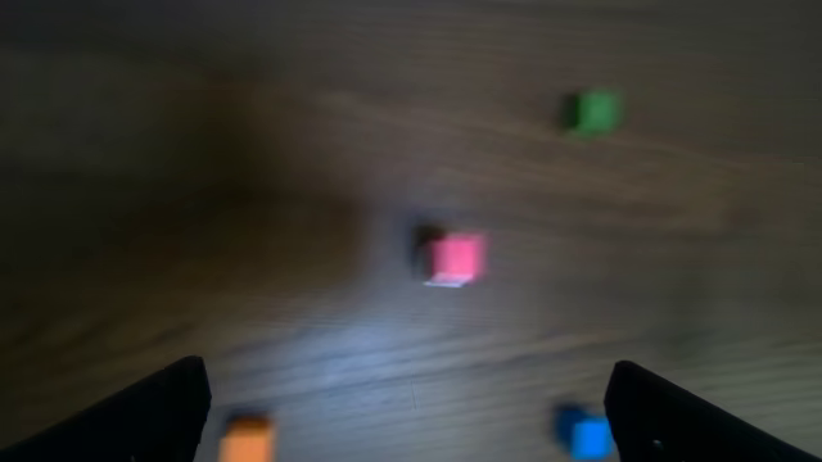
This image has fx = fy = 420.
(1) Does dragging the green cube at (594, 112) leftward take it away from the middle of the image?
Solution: No.
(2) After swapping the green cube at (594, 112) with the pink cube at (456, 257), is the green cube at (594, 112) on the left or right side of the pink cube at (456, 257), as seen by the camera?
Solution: Left.
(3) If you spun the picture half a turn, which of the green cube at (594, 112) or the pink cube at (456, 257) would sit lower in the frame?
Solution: The green cube.
